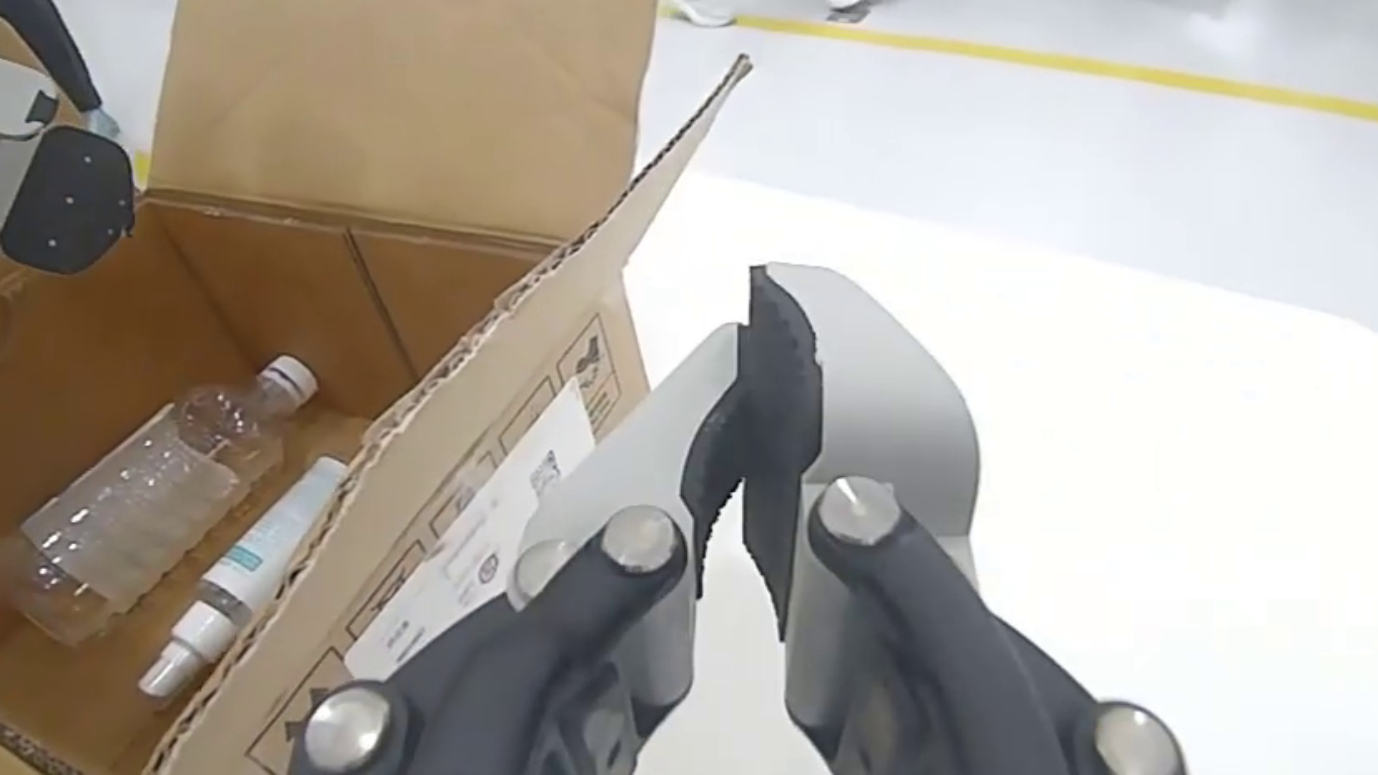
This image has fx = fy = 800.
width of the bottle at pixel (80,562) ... 2.4 inches
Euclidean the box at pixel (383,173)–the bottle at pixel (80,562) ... 9.3 inches
